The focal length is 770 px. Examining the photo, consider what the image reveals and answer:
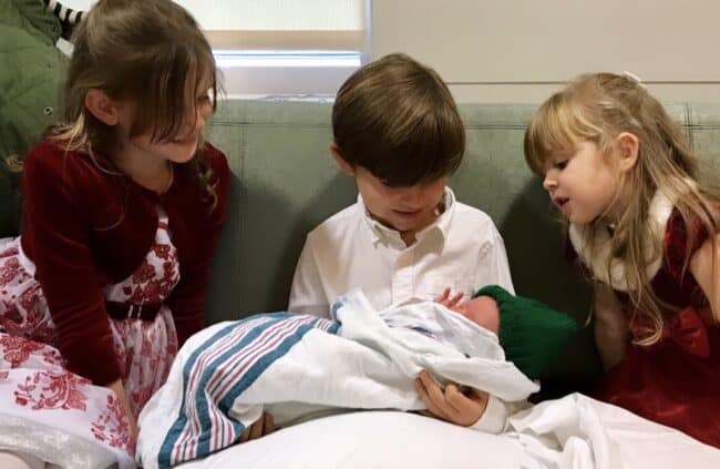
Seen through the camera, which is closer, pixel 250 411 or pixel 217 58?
pixel 250 411

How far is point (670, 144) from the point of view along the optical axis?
3.99 ft

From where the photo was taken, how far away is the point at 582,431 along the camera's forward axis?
105cm

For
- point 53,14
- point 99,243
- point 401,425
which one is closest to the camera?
point 401,425

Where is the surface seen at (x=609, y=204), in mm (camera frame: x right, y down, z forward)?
(383, -46, 1184)

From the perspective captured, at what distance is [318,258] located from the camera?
51.4 inches

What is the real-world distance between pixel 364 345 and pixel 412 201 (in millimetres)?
234

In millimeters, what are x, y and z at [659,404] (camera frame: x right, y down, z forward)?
(465, 263, 1198)

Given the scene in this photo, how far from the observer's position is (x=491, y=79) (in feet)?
5.16

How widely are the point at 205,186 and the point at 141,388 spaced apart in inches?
13.3

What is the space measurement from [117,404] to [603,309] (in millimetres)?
792

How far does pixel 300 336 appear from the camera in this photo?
41.9 inches

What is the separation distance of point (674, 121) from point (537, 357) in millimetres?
509

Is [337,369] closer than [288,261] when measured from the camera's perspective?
Yes

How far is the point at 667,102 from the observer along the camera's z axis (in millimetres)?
1398

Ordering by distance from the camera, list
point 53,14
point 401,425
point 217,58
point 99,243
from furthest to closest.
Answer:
point 217,58 > point 53,14 > point 99,243 > point 401,425

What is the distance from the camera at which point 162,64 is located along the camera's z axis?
108cm

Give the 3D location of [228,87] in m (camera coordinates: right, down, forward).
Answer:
(-0.31, -0.35, 1.84)

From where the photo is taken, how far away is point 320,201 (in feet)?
4.50

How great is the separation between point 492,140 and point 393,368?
513 millimetres

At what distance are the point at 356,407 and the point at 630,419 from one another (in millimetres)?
433

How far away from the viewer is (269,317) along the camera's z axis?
44.5 inches

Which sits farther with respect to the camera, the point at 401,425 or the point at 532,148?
the point at 532,148
